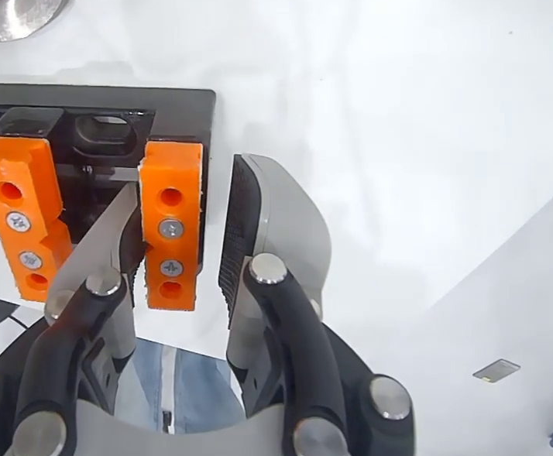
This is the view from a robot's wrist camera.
- the spot at pixel (512, 89) distance from viewpoint: 14.3 cm
- depth at the spot at pixel (362, 88): 13.4 cm
- straight-line distance the spot at pixel (423, 294) to the spot at pixel (474, 434): 199.4 cm
- the spot at pixel (423, 294) vs the spot at pixel (542, 165) closest: The spot at pixel (542, 165)
- the spot at pixel (358, 270) distance to camera: 19.2 cm
- est. distance the spot at pixel (542, 165) to the spot at pixel (358, 270): 8.4 cm
